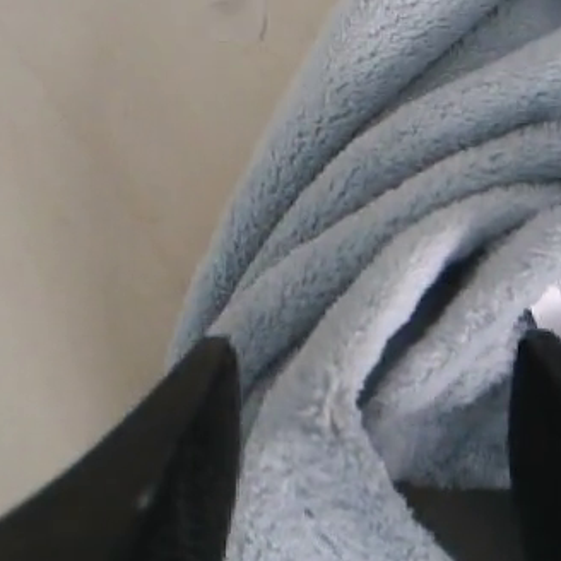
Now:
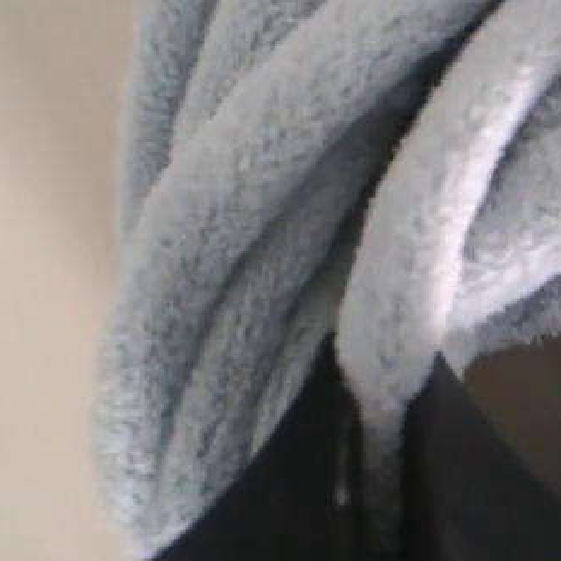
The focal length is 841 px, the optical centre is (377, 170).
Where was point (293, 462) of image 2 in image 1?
on the gripper
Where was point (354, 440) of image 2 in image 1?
on the gripper
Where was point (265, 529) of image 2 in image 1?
on the gripper
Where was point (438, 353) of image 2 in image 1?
moved
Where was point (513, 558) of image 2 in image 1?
on the gripper
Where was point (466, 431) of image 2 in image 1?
on the gripper
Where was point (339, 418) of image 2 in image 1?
on the gripper
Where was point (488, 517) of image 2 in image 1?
on the gripper
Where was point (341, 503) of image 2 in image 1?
on the gripper
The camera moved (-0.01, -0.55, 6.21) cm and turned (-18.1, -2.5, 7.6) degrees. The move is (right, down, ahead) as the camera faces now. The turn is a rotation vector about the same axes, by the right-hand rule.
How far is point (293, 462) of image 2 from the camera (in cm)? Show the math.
In image 1: it moves with the camera, so can't triangulate
Depth by eye ≈ 8.2 cm
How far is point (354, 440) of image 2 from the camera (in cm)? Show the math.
In image 1: it moves with the camera, so can't triangulate
Depth by eye ≈ 8.9 cm
